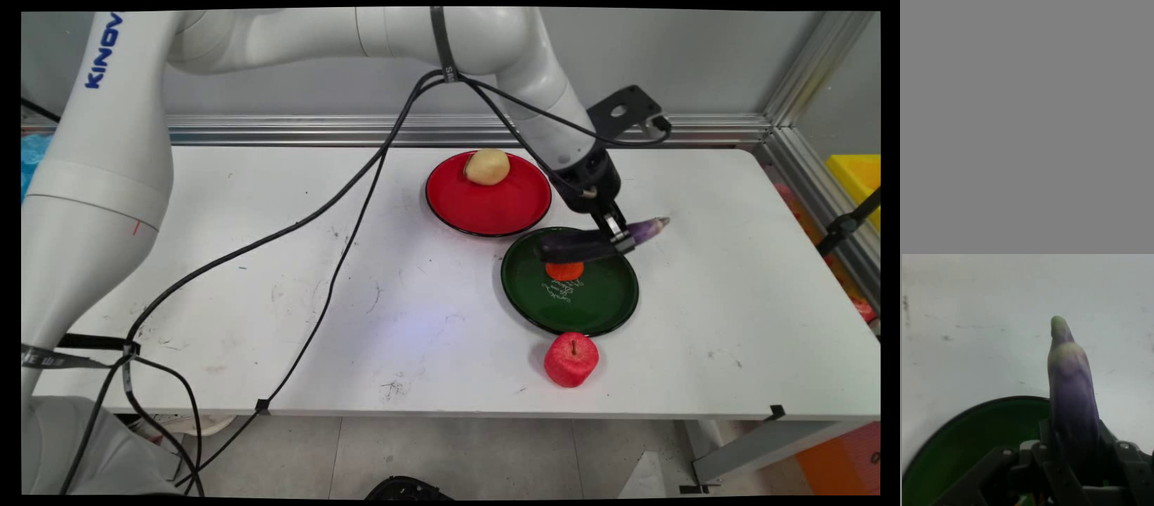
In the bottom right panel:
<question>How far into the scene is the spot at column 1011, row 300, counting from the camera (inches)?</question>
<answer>14.4 inches.</answer>
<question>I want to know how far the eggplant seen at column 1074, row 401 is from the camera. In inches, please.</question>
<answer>5.9 inches.</answer>
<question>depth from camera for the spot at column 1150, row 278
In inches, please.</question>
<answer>16.0 inches.</answer>
